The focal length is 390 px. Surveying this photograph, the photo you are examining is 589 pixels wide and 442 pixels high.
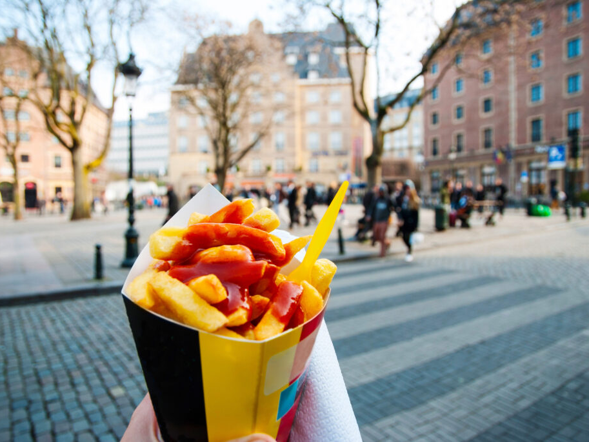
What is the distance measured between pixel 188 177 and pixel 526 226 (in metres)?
40.4

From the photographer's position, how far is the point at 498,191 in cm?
1960

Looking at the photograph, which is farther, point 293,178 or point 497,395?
point 293,178

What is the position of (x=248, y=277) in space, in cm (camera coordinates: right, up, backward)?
(-9, -11, -79)

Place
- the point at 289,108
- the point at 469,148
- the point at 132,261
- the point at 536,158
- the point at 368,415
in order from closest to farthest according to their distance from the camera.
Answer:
the point at 368,415, the point at 132,261, the point at 289,108, the point at 536,158, the point at 469,148

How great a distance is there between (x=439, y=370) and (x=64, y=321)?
15.9 feet

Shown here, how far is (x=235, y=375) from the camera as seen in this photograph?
0.69 m

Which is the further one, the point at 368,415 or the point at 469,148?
the point at 469,148

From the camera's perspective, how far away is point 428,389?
138 inches

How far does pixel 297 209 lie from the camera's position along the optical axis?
641 inches

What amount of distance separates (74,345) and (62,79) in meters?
21.8

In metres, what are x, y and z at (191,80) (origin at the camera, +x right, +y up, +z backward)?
(-5.82, 7.97, -21.95)

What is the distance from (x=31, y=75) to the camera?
19.8 meters

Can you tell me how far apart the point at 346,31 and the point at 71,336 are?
41.1 ft

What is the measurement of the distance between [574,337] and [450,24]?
42.8 feet

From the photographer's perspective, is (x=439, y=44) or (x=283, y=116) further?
(x=283, y=116)

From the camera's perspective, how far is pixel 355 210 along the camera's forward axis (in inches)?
1154

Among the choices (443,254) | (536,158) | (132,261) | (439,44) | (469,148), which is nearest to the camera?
(132,261)

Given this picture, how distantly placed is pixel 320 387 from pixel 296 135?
5099cm

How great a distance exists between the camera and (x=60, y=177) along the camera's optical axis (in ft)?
173

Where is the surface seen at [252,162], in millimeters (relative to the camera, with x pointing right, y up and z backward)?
(-5435, 7495, -50224)

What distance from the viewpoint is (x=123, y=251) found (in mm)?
10910

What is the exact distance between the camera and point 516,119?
38.0m
